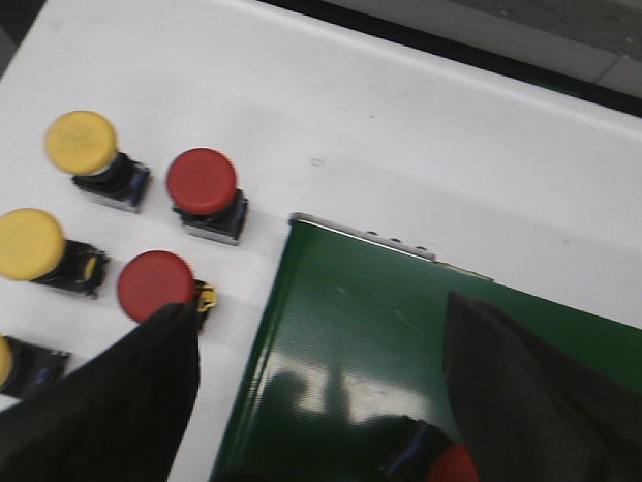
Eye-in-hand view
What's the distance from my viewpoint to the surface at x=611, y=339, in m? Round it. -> About 0.27 m.
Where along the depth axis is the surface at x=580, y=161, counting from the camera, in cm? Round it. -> Roughly 37 cm from the viewpoint.
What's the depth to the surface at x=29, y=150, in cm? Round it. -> 34 cm from the camera.
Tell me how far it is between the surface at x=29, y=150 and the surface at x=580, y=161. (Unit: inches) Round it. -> That's roughly 15 in.
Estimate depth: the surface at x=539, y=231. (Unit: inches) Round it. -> About 14 in from the camera.
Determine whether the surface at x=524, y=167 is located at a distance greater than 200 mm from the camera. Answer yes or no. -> Yes
